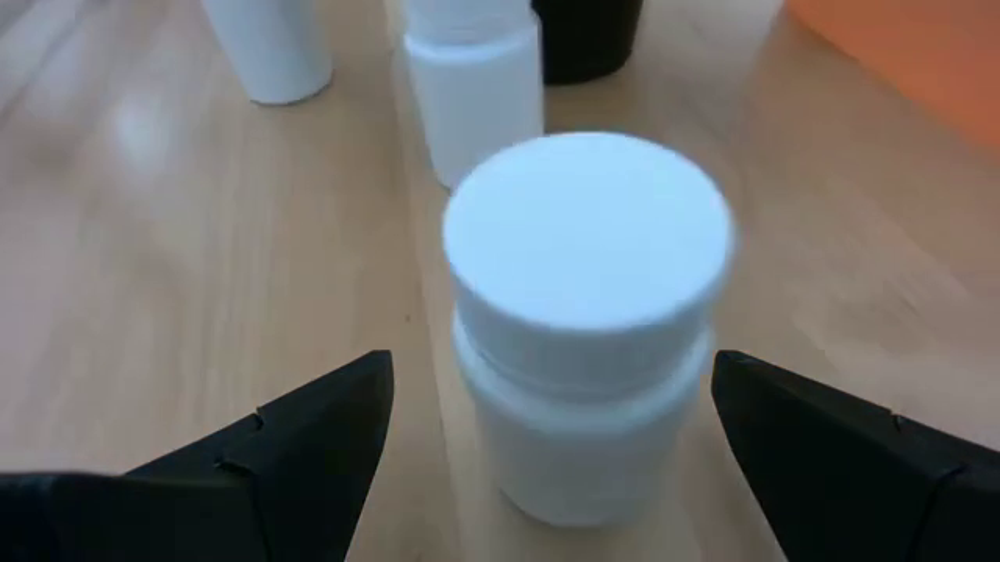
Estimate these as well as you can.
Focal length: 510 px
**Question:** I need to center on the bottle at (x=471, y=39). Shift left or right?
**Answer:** Hmm, left.

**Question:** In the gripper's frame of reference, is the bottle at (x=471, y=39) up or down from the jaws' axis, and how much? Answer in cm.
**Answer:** Move 6.9 cm up.

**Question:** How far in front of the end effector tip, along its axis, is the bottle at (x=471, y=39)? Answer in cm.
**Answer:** About 5.3 cm along the axis.

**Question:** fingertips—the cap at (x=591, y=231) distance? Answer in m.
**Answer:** About 0.054 m from the cap at (x=591, y=231).

